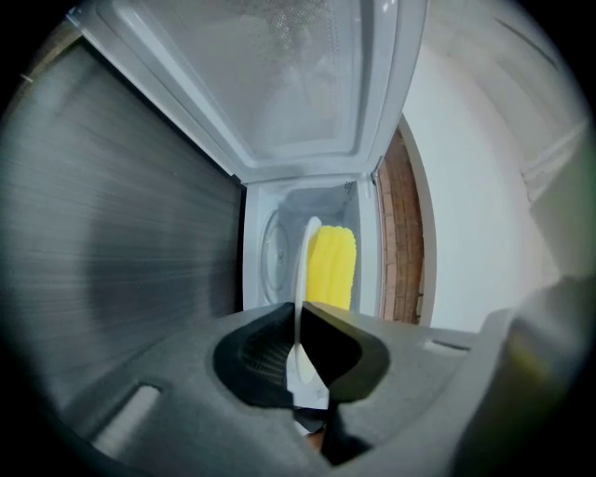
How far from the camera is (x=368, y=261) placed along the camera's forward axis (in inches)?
7.85

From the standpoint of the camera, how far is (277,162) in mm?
190

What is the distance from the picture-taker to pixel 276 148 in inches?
6.46

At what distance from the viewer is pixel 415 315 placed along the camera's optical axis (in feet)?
1.792

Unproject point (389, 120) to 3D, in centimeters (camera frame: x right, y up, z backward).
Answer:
(9.4, 11.9, -10.4)

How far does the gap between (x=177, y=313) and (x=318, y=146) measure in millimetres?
264

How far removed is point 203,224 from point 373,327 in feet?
0.691

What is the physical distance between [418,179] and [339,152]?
2.307 feet

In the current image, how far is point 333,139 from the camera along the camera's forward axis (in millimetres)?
145

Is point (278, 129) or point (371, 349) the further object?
point (278, 129)

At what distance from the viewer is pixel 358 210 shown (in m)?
0.218

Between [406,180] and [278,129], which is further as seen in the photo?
[406,180]

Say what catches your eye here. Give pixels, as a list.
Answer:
- corn (331, 268)
- plate (302, 270)

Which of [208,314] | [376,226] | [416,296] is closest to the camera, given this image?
[208,314]

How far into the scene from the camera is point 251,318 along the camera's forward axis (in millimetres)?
80

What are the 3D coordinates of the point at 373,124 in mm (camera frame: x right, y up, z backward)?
(80, 118, -113)

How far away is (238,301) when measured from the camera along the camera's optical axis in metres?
0.231

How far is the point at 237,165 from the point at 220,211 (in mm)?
75
